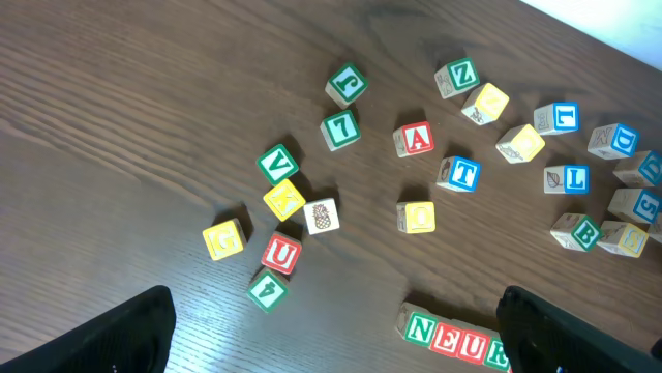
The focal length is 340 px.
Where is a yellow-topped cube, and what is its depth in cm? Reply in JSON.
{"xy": [488, 99], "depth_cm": 35.0}
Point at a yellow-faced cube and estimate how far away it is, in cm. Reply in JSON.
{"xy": [415, 211], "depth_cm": 33.7}
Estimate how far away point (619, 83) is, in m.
0.41
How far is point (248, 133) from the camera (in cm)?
34.8
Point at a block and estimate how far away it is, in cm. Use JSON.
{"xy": [614, 138], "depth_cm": 36.8}
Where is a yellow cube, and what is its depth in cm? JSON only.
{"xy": [283, 198], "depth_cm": 32.0}
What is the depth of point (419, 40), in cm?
37.4
